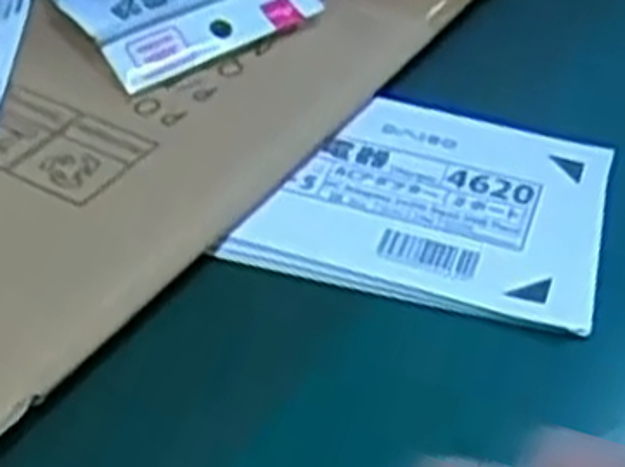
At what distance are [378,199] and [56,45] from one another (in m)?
0.154

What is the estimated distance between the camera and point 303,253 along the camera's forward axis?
0.454 meters

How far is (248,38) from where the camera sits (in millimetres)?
532

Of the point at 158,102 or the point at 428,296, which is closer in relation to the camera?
the point at 428,296

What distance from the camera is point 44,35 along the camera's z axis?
1.747 ft

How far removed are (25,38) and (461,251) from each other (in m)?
0.209

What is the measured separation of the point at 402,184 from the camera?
490 millimetres

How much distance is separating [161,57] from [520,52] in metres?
0.328

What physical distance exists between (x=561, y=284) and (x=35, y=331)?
0.812 feet

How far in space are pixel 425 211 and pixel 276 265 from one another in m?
0.063

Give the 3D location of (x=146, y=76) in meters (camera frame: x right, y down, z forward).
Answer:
(-0.068, -0.064, 0.510)

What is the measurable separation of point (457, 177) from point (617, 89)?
15.09 inches

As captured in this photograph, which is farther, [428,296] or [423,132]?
[423,132]

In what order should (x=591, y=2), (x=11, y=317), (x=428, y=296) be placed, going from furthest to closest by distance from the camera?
1. (x=591, y=2)
2. (x=11, y=317)
3. (x=428, y=296)

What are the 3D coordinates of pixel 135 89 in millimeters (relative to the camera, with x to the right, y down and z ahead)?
(-72, -59, 508)

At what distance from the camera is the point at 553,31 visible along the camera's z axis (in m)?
0.774

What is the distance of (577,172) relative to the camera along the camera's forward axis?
1.652 feet

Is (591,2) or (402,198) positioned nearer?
(402,198)

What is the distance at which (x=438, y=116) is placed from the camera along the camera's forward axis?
0.519 meters

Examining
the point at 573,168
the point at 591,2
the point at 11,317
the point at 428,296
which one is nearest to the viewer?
the point at 428,296

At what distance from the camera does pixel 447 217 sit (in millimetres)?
478

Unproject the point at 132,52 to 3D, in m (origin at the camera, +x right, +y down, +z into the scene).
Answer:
(-0.073, -0.074, 0.512)

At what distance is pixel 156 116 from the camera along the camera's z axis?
0.497 meters
